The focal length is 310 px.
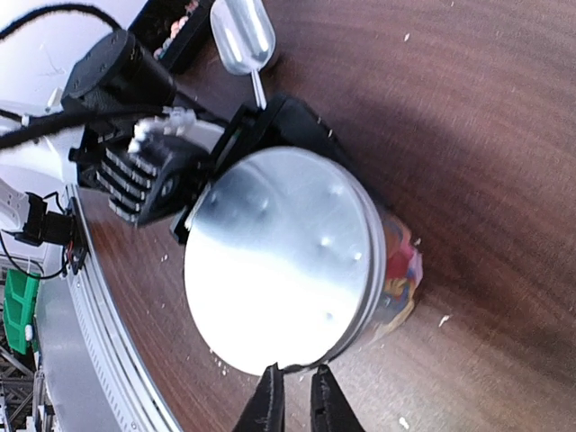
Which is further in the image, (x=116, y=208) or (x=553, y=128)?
(x=553, y=128)

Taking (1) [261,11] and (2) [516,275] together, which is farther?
(1) [261,11]

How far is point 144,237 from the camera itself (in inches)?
13.35

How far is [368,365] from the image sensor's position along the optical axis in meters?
0.170

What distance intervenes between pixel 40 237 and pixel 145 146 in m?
0.521

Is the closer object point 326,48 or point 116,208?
point 116,208

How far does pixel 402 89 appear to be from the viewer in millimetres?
197

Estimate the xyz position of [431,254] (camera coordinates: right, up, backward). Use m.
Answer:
(0.081, -0.023, -0.166)

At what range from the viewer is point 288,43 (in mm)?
276

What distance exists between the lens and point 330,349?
88 mm

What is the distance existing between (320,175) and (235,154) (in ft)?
0.258

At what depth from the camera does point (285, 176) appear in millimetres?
108

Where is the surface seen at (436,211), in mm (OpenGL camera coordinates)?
(86, 1, -169)

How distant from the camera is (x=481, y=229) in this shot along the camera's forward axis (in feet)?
0.499

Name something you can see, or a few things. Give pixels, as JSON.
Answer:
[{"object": "multicoloured candies", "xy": [402, 275]}]

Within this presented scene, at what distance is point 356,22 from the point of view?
234mm

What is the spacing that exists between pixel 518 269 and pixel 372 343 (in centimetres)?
9.8

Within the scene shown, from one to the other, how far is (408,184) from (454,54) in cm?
10.6
